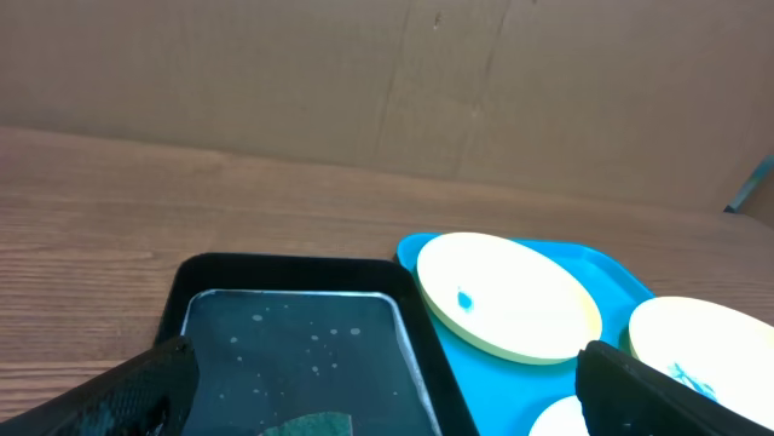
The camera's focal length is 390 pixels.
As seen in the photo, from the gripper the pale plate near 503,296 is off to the right.
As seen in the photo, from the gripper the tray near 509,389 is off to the right.
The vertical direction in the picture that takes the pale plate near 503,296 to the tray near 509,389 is down.
